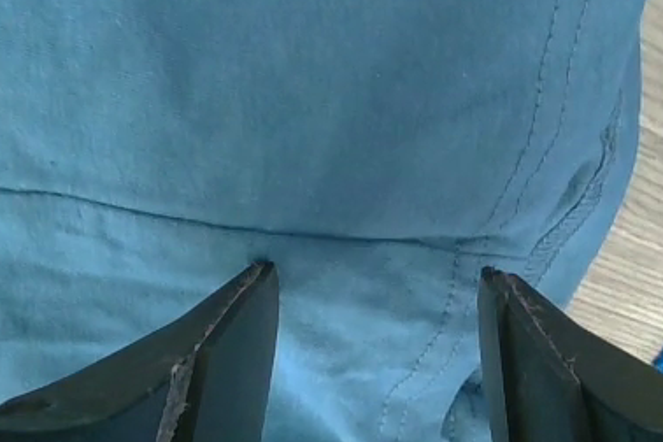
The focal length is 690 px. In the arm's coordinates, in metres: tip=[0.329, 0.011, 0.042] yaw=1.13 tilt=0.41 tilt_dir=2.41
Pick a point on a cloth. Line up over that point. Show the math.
Cloth: pixel (100, 104)
Where the gripper would land: (376, 261)
Offset right in the image ~ -0.053 m
Offset up in the image ~ 0.041 m
Image right, in the arm's axes = (cos(yaw), sin(yaw)) = (cos(1.13), sin(1.13)) = (0.427, 0.904)
Image up, in the arm's axes = (-sin(yaw), cos(yaw)) = (-0.904, 0.427)
Move = offset right * image right + offset up * image up = -0.053 * (0.427, 0.904) + 0.041 * (-0.904, 0.427) = (-0.060, -0.030) m
Goal = tip + move = (0.329, 0.011) + (-0.060, -0.030) = (0.269, -0.019) m
Distance to move = sqrt((-0.060)**2 + (-0.030)**2) = 0.067 m
Lined up to begin with (within 0.02 m)? 0.067 >= 0.02, so no
